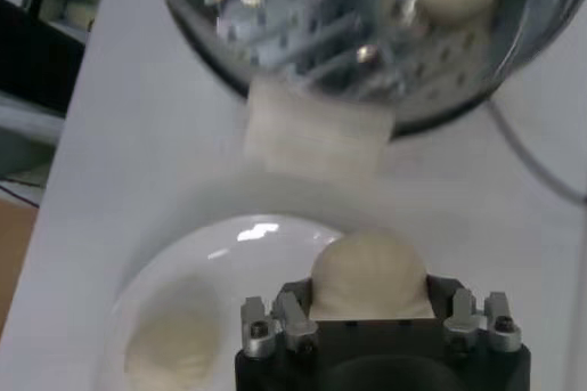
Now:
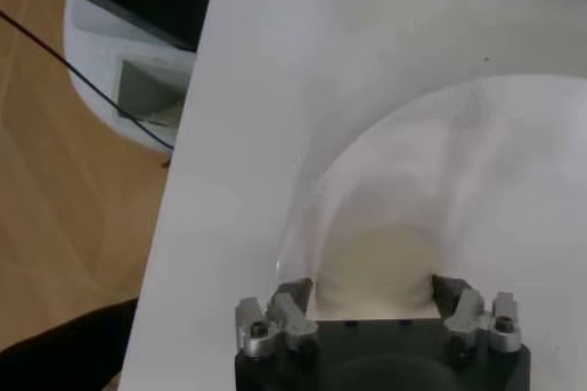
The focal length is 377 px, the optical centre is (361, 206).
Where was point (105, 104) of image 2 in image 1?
out of view
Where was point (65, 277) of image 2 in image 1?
out of view
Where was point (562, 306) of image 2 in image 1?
hidden
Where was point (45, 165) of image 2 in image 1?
out of view
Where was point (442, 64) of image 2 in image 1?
[221, 201]
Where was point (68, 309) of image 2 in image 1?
out of view
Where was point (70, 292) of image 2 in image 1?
out of view
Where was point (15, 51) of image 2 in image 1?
out of view
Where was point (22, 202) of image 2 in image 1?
out of view
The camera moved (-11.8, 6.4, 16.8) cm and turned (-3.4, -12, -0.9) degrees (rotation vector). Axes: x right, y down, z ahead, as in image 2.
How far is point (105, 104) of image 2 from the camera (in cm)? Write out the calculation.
Same point in image 1: out of view, so can't triangulate
Depth ≈ 81.8 cm
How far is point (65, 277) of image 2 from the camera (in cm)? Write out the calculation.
Same point in image 1: out of view, so can't triangulate
Depth ≈ 105.5 cm
